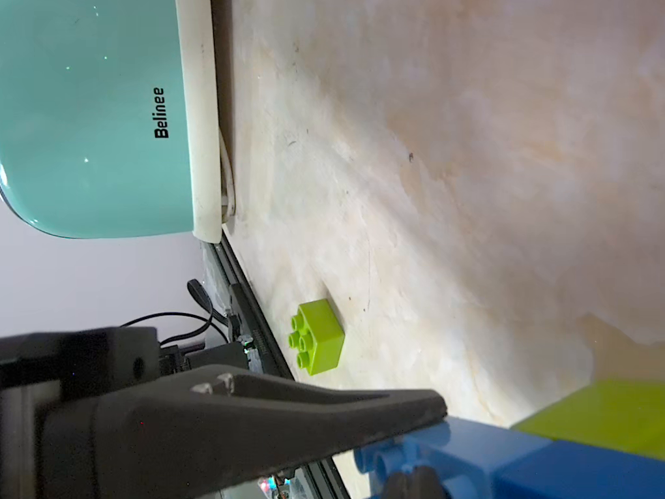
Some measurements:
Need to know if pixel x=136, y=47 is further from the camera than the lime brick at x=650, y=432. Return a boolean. true
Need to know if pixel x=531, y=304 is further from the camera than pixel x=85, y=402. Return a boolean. true
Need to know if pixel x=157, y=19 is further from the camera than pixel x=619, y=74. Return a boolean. true
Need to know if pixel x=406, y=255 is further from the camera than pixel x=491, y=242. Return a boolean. true
